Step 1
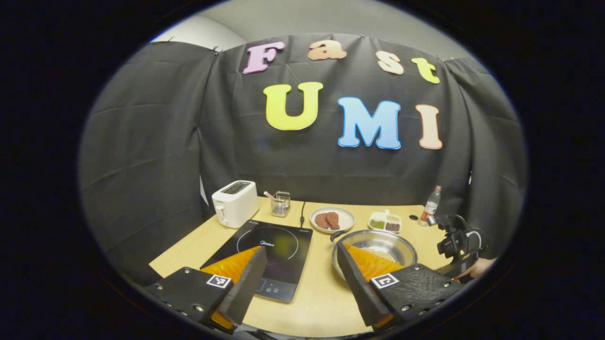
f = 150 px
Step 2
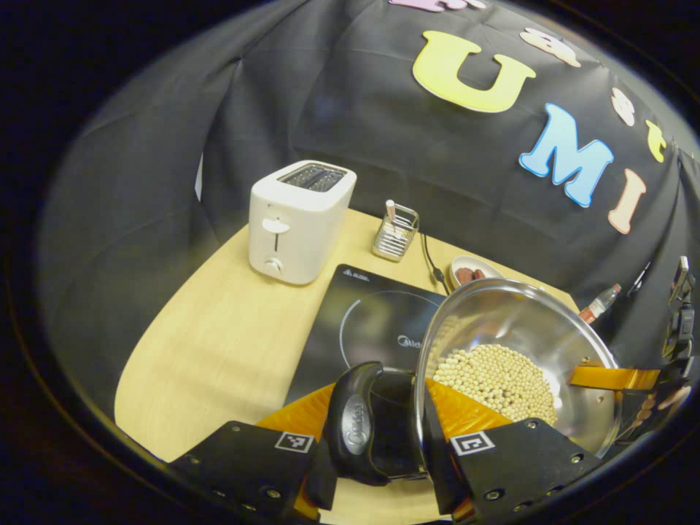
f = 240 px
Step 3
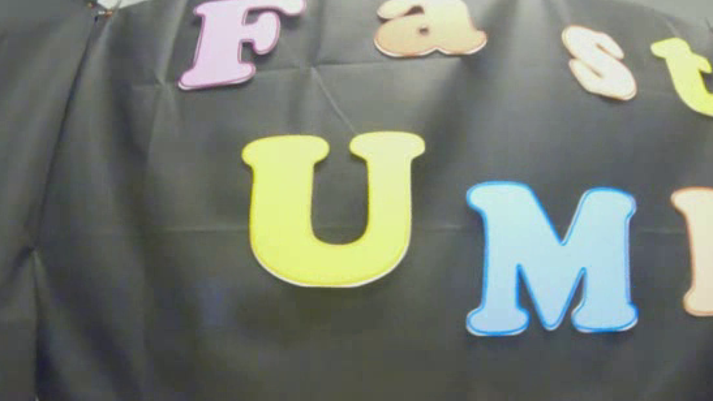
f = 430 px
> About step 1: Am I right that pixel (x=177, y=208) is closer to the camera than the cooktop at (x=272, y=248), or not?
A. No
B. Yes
A. No
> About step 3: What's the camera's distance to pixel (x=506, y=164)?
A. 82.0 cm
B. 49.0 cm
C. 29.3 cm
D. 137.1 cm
A. 82.0 cm
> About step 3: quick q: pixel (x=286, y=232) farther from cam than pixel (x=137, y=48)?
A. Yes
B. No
B. No
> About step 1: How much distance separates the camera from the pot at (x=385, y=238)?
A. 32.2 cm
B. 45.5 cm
B. 45.5 cm
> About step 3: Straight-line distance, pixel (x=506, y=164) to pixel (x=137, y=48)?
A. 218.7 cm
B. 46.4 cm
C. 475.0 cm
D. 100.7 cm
D. 100.7 cm
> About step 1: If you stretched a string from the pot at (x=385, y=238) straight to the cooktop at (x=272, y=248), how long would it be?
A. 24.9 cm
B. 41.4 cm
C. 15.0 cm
B. 41.4 cm
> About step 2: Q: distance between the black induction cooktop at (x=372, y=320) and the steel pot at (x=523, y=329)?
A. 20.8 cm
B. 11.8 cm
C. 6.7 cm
A. 20.8 cm
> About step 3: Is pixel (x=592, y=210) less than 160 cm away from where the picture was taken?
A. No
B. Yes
B. Yes
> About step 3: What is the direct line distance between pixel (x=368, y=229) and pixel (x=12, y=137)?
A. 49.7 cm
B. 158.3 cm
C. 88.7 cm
C. 88.7 cm
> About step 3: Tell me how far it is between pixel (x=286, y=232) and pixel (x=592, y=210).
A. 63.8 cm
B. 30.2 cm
A. 63.8 cm
